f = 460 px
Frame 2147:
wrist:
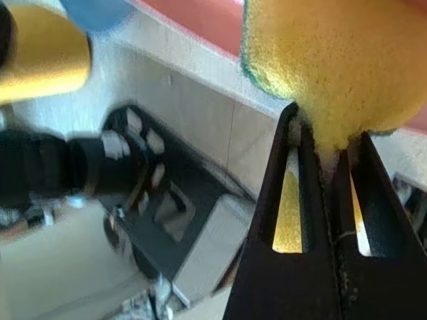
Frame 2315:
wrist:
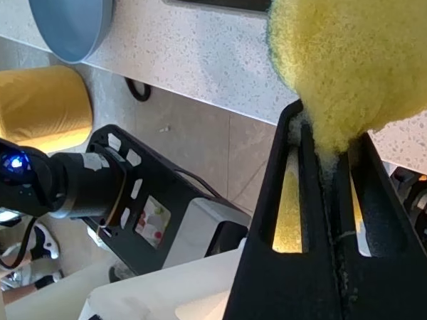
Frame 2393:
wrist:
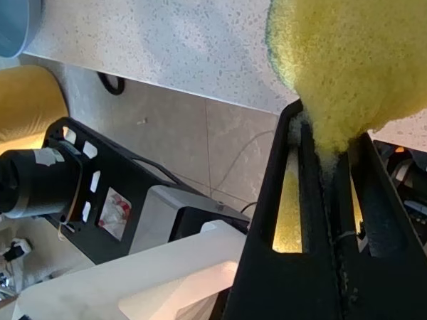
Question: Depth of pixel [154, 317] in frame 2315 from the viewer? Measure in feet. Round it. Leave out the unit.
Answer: 1

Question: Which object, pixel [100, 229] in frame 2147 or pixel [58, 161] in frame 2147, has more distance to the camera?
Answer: pixel [100, 229] in frame 2147

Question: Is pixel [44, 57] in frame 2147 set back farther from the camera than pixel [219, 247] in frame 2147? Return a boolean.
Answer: true

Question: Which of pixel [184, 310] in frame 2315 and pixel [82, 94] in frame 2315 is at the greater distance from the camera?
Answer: pixel [82, 94] in frame 2315

